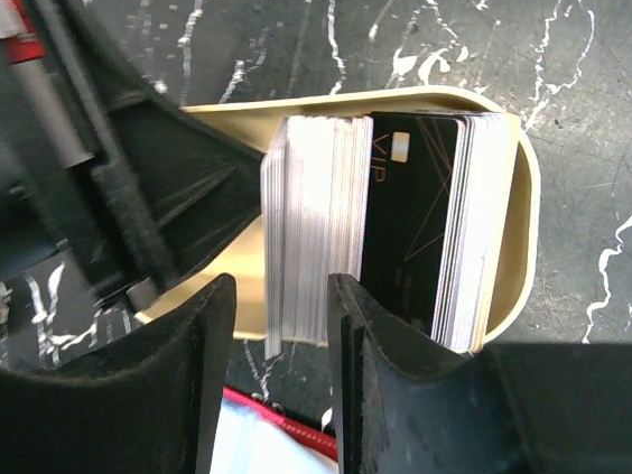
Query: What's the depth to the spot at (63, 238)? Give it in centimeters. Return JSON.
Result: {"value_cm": 11.6}
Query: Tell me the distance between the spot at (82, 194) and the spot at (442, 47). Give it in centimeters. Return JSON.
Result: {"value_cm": 15.1}
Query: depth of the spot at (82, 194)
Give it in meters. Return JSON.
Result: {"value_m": 0.122}
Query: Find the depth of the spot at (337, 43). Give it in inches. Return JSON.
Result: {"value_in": 7.7}
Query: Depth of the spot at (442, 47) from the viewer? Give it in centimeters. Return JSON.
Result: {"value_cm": 18.5}
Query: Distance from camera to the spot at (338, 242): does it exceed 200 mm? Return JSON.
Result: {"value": false}
